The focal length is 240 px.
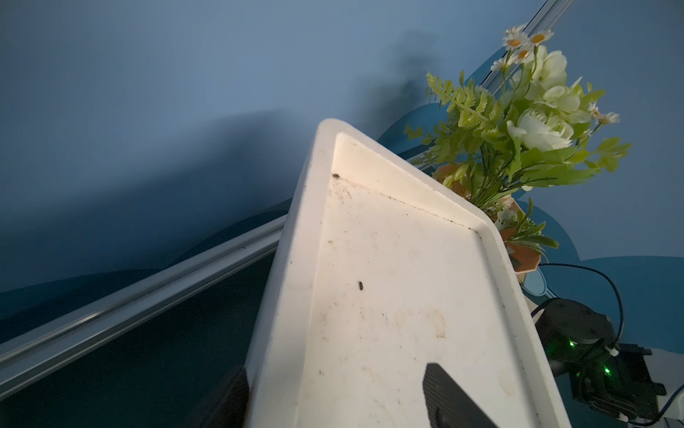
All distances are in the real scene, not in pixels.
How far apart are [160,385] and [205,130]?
264 mm

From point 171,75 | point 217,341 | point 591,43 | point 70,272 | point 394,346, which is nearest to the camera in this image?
point 394,346

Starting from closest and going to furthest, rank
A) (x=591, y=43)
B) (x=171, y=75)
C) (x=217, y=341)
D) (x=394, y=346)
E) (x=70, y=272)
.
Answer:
(x=394, y=346) < (x=171, y=75) < (x=70, y=272) < (x=217, y=341) < (x=591, y=43)

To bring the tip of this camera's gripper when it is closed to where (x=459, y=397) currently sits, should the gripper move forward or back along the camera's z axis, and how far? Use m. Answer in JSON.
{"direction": "back", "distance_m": 0.021}

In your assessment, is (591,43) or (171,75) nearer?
(171,75)

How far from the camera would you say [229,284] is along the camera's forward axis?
1.116 ft

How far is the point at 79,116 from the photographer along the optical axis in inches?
6.06

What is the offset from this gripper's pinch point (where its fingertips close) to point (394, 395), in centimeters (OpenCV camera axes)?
(3.1, 3.6, 3.6)

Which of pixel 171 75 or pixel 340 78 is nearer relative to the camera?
pixel 171 75

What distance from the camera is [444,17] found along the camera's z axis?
1.084 feet

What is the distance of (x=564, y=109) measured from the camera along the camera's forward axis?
0.25m

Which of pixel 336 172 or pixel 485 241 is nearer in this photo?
pixel 336 172

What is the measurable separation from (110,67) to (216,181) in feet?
0.42

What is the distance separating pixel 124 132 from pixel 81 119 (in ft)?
0.08

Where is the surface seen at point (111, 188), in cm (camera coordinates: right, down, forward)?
(-19.0, -3.0, 20.0)

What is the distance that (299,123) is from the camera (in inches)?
11.44

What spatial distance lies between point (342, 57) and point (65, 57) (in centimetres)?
22.1

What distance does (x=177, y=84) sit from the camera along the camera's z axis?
178 millimetres

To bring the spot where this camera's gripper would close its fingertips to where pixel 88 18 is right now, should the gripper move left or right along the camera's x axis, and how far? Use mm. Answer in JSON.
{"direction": "left", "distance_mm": 133}

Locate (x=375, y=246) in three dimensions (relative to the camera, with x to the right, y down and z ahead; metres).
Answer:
(0.027, 0.014, 0.176)

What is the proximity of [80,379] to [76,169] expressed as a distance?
218mm

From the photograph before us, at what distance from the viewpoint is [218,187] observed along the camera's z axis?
0.907 ft

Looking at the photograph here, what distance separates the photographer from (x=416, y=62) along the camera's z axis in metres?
0.36

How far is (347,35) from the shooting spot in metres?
0.25

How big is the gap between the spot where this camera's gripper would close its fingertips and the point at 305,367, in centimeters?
3.4

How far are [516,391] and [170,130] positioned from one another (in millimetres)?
321

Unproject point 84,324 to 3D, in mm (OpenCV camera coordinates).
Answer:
(-242, 87, 226)
